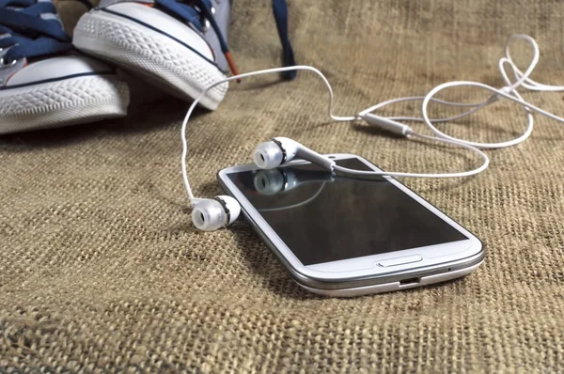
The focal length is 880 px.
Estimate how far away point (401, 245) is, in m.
0.344
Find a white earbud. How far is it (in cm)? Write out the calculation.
Position in the image: (287, 154)
Endpoints: (253, 151), (334, 162)
Size in pixels = √((334 − 253)² + (162 − 151)²) = 82 px
True size ≈ 3.8 cm
Depth = focal length × true size / size in pixels = 880 × 3.8 / 82 = 40.8 cm
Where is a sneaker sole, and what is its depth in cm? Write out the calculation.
Position in the image: (148, 56)
Endpoints: (79, 21), (226, 92)
Size in pixels = √((226 − 79)² + (92 − 21)²) = 163 px
True size ≈ 8.8 cm
Depth = focal length × true size / size in pixels = 880 × 8.8 / 163 = 47.5 cm
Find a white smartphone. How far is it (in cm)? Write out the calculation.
Position in the image: (352, 227)
Endpoints: (222, 186), (477, 265)
Size in pixels = √((477 − 222)² + (265 − 186)²) = 267 px
True size ≈ 10.8 cm
Depth = focal length × true size / size in pixels = 880 × 10.8 / 267 = 35.6 cm
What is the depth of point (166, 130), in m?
0.507
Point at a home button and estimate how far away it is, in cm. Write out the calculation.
Position in the image: (399, 260)
Endpoints: (378, 264), (422, 257)
Size in pixels = √((422 − 378)² + (264 − 257)²) = 45 px
True size ≈ 1.7 cm
Depth = focal length × true size / size in pixels = 880 × 1.7 / 45 = 33.2 cm
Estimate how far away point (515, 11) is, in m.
0.642
